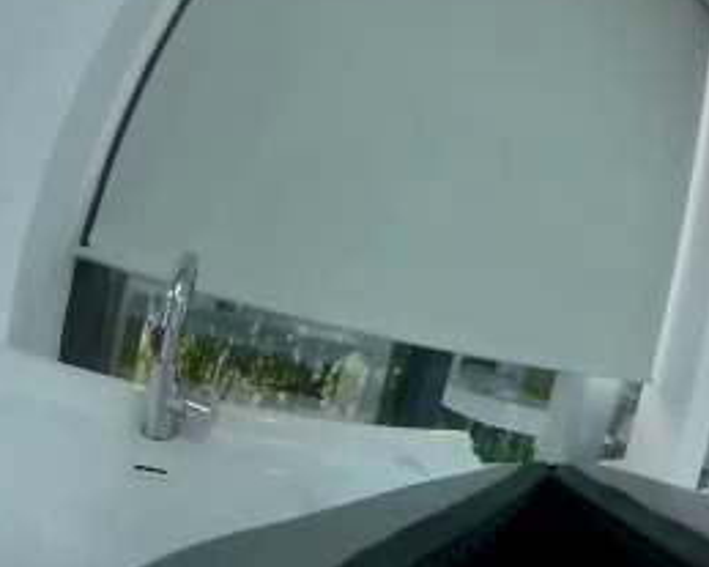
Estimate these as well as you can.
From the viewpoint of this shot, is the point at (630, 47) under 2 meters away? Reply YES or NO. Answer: YES.
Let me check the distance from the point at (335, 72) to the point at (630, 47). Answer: ~0.922 meters.
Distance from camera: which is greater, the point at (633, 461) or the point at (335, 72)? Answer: The point at (633, 461).
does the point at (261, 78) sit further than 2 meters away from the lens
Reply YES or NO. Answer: NO.
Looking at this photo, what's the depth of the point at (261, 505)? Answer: ~0.540 meters.
